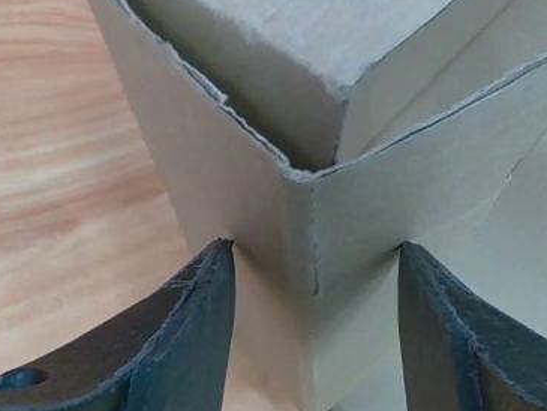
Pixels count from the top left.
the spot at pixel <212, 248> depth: 0.137 m
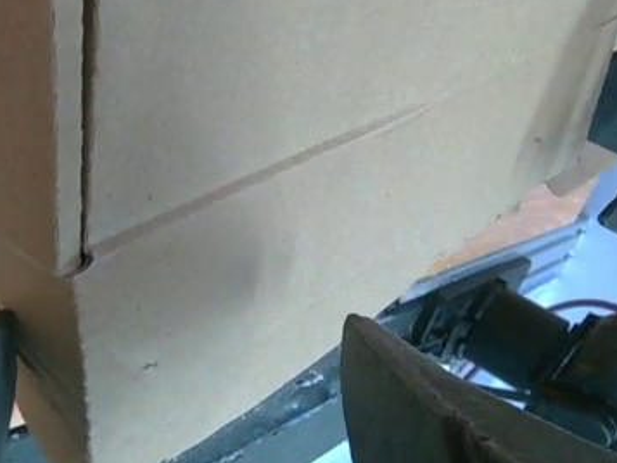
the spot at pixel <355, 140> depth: 0.165 m
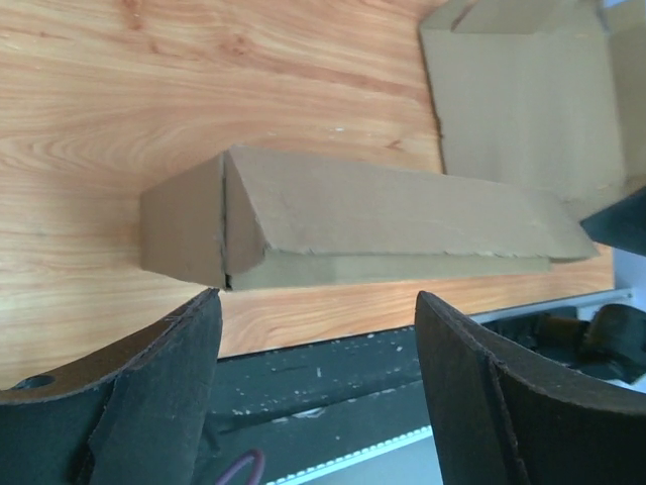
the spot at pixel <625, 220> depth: 0.326 m
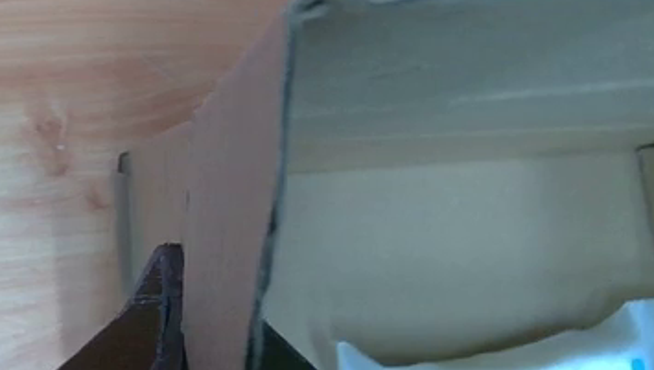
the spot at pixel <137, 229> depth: 0.321 m
